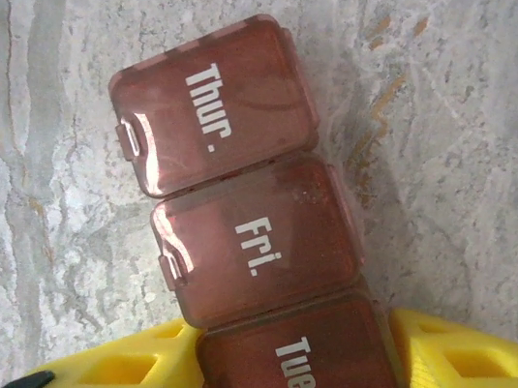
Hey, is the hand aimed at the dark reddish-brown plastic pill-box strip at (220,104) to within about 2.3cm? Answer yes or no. no
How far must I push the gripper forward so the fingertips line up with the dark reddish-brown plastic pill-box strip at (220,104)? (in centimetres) approx. 0.7cm
